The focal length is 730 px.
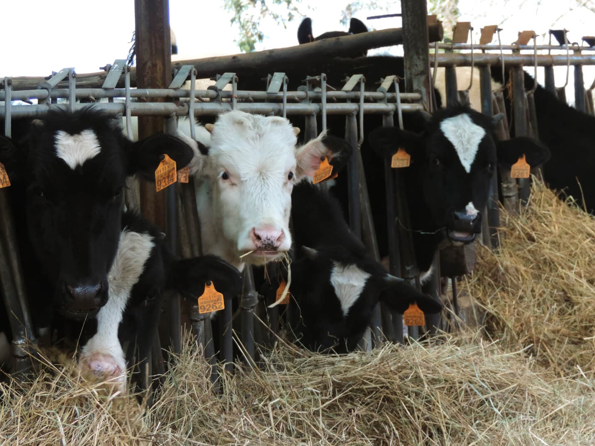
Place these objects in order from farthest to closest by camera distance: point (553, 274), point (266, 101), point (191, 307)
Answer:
point (553, 274), point (266, 101), point (191, 307)

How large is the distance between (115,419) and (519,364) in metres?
2.14

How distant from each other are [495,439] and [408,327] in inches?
70.9

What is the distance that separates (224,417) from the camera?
9.96ft

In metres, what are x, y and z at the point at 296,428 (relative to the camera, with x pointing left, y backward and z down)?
(0.00, -3.05, 0.86)

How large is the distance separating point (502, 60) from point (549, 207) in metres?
1.34

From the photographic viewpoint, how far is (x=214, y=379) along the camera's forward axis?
3.56m

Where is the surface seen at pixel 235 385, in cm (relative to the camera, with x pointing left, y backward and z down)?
(29, -338, 75)

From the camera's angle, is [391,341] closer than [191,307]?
No

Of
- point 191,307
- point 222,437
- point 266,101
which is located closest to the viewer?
point 222,437

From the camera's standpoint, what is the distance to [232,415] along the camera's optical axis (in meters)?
3.07

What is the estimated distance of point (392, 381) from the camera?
3200mm

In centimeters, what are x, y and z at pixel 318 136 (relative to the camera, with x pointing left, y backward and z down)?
(-12, -416, -49)

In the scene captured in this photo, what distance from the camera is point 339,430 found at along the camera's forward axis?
3052 millimetres

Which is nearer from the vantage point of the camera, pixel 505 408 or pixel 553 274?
pixel 505 408

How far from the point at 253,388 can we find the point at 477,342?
6.25 feet

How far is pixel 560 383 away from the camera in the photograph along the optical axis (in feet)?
12.9

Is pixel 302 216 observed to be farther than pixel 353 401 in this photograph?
Yes

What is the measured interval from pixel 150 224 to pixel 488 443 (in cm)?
173

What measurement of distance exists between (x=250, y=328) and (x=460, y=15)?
1873 cm

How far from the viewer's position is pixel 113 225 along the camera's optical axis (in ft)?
9.63

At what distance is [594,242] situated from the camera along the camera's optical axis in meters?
6.09

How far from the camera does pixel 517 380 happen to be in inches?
132
